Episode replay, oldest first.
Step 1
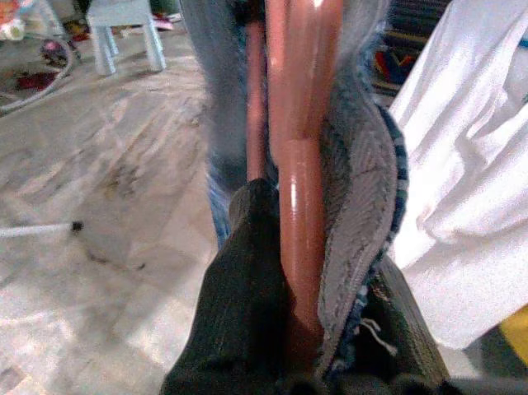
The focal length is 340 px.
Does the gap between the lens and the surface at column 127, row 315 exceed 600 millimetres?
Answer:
Yes
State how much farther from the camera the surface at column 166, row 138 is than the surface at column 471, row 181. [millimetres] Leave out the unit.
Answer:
856
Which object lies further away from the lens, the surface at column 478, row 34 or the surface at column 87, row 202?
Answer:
surface at column 87, row 202
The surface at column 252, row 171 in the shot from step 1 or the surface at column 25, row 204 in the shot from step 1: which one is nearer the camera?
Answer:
surface at column 252, row 171 in the shot from step 1
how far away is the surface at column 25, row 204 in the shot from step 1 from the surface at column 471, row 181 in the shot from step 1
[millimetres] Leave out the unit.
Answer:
1237
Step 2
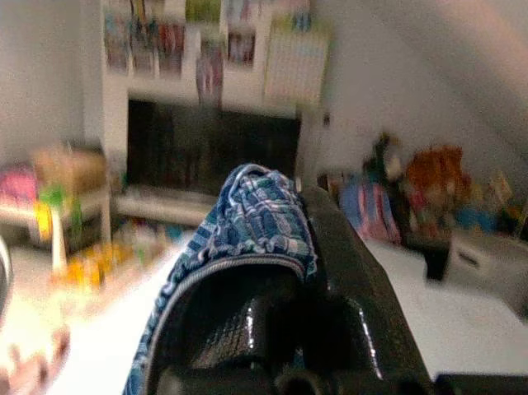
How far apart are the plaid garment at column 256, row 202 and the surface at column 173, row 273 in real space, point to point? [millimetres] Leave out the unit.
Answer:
25
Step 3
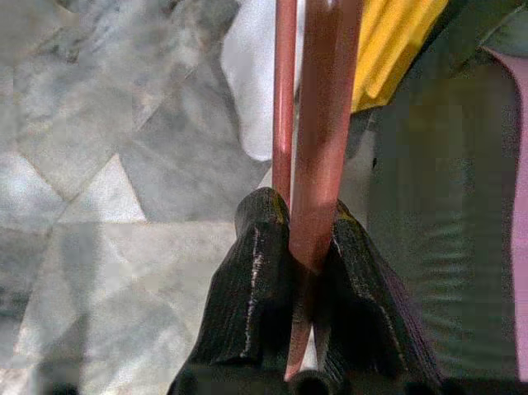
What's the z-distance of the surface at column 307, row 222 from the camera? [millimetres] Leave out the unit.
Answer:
64
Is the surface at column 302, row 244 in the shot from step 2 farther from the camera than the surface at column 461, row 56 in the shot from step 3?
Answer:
No
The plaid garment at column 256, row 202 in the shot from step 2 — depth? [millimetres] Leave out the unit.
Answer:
79
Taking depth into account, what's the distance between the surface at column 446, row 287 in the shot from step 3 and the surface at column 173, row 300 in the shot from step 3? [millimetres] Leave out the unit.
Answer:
496
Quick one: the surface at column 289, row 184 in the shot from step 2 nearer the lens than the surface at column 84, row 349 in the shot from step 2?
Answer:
Yes
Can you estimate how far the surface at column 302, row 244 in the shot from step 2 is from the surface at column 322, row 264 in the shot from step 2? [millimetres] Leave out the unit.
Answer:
6
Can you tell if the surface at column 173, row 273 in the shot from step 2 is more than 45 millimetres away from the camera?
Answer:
Yes
